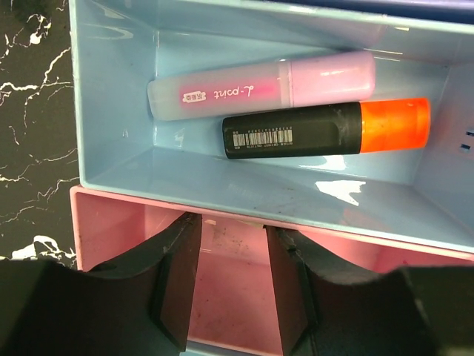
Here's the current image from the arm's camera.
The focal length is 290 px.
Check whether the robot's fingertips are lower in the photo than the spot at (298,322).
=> no
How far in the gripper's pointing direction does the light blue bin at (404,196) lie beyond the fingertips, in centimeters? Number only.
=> 1.1
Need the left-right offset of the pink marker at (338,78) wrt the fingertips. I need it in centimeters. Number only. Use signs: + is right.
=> 5.1
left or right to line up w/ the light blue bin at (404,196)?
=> right
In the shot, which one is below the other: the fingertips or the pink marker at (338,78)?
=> the fingertips
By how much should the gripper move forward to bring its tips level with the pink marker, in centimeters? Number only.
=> 4.8
